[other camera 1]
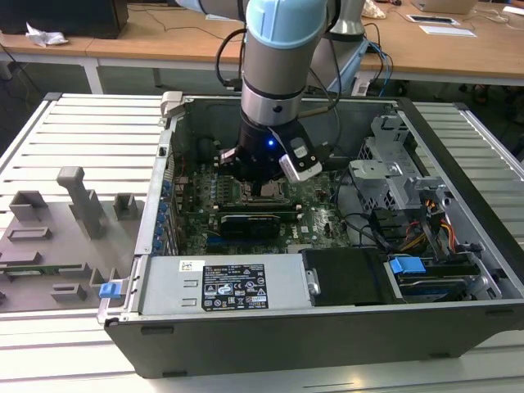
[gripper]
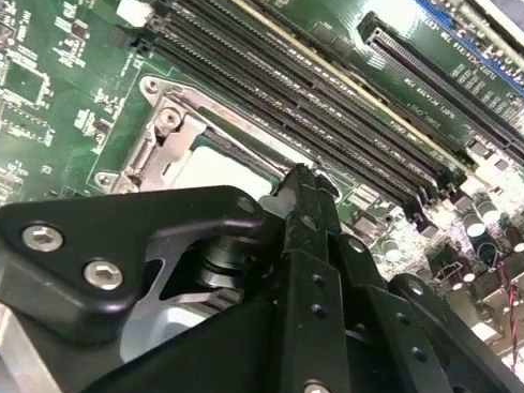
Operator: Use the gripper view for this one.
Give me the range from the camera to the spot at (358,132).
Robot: 183 mm.
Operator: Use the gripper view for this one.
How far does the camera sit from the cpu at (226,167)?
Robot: 188 mm.
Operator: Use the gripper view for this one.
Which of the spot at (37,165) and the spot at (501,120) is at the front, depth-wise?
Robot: The spot at (501,120).
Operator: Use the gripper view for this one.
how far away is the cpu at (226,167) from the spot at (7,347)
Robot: 126 mm.
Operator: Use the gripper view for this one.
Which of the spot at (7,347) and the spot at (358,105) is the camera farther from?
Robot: The spot at (358,105).
